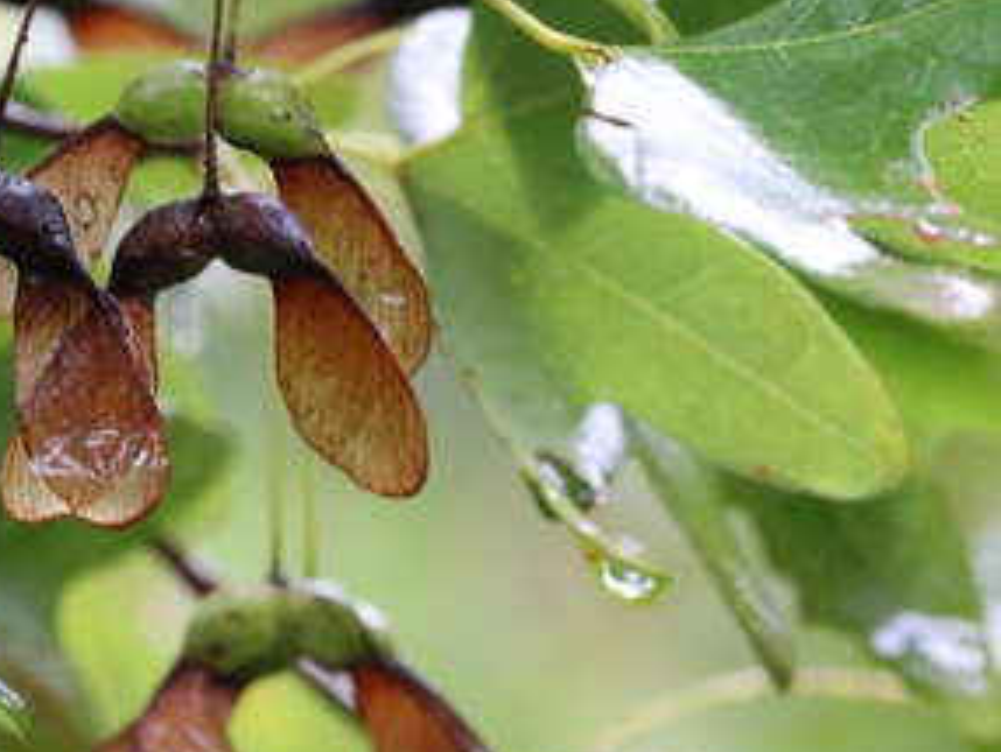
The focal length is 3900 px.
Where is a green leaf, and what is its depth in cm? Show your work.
Pixel: (614, 274)
Edges: (404, 64), (873, 491)
Size in the image = sqrt((873 - 404)^2 + (491 - 64)^2) = 634 px
Actual size ≈ 4.5 cm
Distance from the camera = focal length * actual size / size in the image = 3900 * 4.5 / 634 = 27.7 cm
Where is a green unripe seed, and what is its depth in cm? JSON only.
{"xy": [271, 117], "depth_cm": 24.5}
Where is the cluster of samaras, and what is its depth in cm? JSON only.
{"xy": [96, 323], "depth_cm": 23.3}
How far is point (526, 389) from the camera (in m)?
0.280
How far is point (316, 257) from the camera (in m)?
0.236
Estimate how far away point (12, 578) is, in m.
0.340
